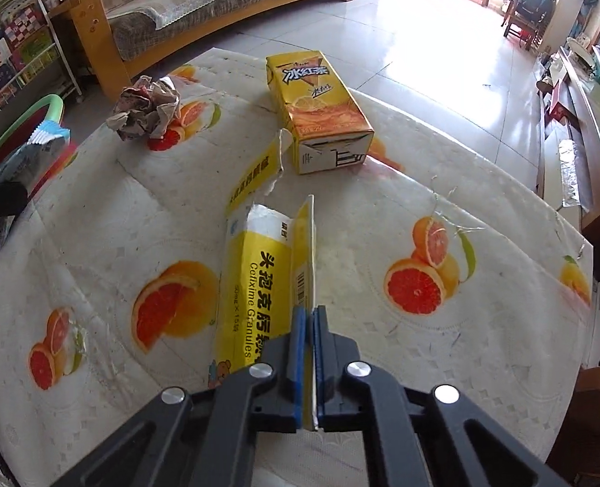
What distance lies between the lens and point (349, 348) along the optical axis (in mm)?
91

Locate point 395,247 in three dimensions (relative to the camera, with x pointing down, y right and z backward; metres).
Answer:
(0.003, 0.063, -0.182)

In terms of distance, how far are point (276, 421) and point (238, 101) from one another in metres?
0.27

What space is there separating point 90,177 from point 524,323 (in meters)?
0.39

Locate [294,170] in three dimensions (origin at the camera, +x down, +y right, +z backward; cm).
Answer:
(-5.5, -0.4, -21.1)

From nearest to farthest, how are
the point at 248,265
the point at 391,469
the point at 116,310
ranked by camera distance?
1. the point at 391,469
2. the point at 248,265
3. the point at 116,310

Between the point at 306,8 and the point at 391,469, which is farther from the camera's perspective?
the point at 306,8

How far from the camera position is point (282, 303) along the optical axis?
0.14 meters

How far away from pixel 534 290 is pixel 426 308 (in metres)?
0.10

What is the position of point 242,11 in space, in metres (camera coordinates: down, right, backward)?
(-1.140, -0.296, -1.028)

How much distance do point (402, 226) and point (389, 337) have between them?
0.08m

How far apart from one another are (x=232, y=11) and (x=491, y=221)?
141.6 cm

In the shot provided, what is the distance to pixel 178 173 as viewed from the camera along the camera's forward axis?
21.2 centimetres

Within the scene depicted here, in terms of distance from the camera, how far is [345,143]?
188 mm

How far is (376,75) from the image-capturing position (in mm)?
1026

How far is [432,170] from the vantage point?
213mm

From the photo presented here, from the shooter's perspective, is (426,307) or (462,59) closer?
(426,307)

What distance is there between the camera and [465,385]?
0.457ft

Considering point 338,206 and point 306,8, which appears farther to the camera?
point 306,8

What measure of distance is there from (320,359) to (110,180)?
0.24 metres

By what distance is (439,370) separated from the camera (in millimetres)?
146

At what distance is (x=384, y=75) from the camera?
103.0 centimetres

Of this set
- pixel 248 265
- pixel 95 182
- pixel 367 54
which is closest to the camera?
pixel 248 265
